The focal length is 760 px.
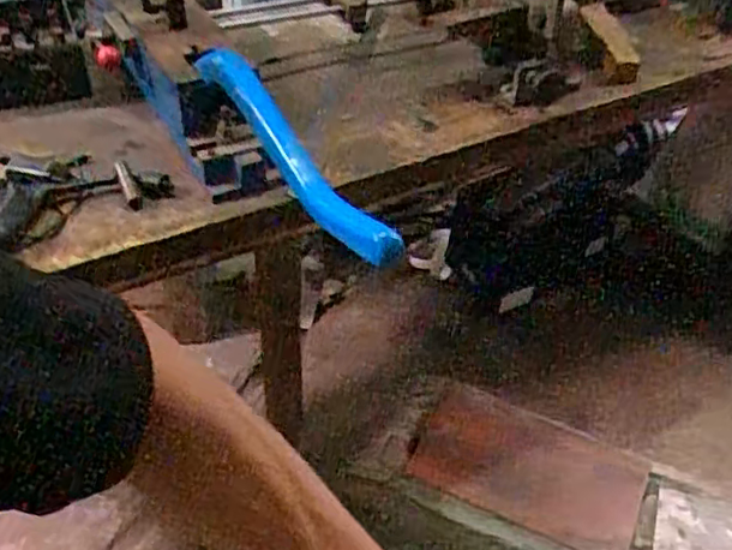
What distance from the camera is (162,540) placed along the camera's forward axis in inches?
55.83

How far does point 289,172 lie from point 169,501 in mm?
848

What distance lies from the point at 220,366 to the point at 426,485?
1.489 feet

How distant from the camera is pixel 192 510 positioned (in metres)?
1.427

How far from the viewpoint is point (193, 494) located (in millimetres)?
1432

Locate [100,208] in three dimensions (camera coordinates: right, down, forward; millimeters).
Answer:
(-323, -81, 926)

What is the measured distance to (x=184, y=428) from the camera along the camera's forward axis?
1.419 metres

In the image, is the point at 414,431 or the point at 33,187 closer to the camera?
the point at 33,187

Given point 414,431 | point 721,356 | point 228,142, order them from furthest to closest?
point 721,356 → point 414,431 → point 228,142

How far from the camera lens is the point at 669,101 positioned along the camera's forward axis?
4.516 feet

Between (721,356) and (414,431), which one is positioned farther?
(721,356)

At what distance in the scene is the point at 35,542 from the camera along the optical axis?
4.656ft

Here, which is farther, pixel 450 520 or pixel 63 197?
pixel 450 520

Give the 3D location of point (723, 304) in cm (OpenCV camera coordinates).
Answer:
(87.7, 7.2, 187.2)

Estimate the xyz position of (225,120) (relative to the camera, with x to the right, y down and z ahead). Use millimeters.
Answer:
(-168, -184, 908)

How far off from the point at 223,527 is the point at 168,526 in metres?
0.108

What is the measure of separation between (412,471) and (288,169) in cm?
81.4

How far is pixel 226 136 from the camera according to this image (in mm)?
926

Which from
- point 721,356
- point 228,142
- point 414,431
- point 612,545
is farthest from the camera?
point 721,356

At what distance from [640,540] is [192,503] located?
31.96 inches

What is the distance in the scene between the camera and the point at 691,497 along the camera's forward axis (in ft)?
4.591

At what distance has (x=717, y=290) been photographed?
188.2 cm

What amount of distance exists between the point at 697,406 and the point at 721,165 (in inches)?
24.60
